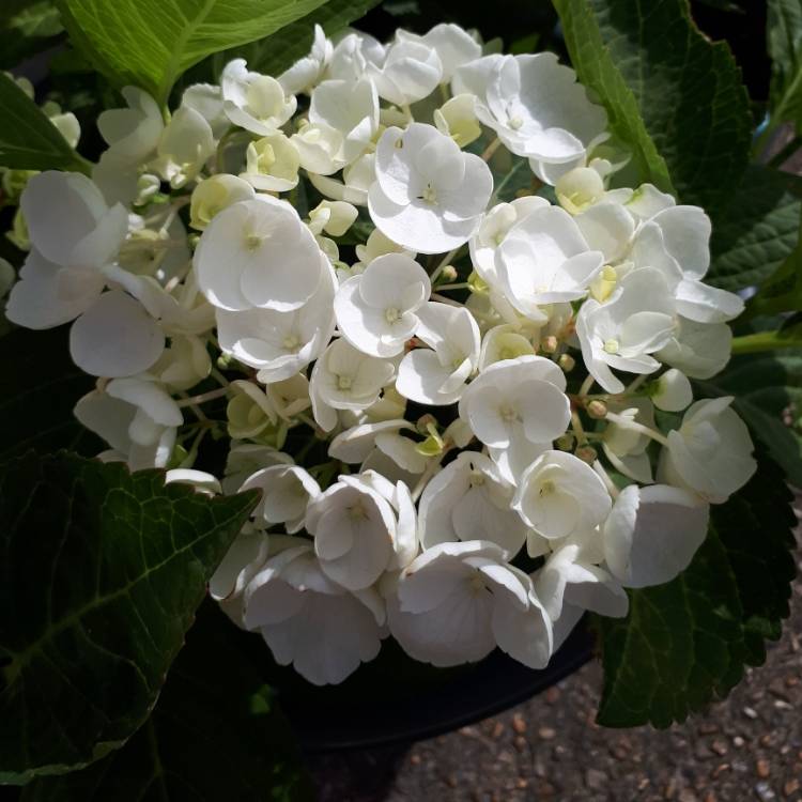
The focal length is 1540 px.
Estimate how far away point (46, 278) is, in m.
0.36
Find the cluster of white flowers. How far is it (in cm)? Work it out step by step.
Pixel: (398, 345)
Opposite edges: (40, 174), (703, 533)
Size in pixels = √((703 - 40)² + (533 - 174)²) = 754 px
Actual size ≈ 17.5 cm
Depth = focal length · actual size / size in pixels = 1540 · 17.5 / 754 = 35.7 cm
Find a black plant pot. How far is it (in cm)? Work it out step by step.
Pixel: (414, 696)
Opposite edges: (289, 715), (590, 654)
Size in pixels = √((590 - 289)² + (715 - 654)²) = 307 px
Actual size ≈ 10.1 cm
Depth = focal length · actual size / size in pixels = 1540 · 10.1 / 307 = 50.7 cm
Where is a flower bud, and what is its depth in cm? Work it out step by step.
Pixel: (216, 198)
Opposite edges: (189, 216), (246, 181)
Size in pixels = √((246 - 189)² + (216 - 181)²) = 67 px
Actual size ≈ 1.5 cm
Depth = focal length · actual size / size in pixels = 1540 · 1.5 / 67 = 34.5 cm
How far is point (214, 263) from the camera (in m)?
0.35
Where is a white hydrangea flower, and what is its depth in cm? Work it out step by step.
Pixel: (468, 608)
Opposite edges: (396, 591), (550, 626)
Size in pixels = √((550 - 396)² + (626 - 591)²) = 158 px
Actual size ≈ 3.6 cm
Depth = focal length · actual size / size in pixels = 1540 · 3.6 / 158 = 35.1 cm
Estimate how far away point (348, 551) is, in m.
0.35
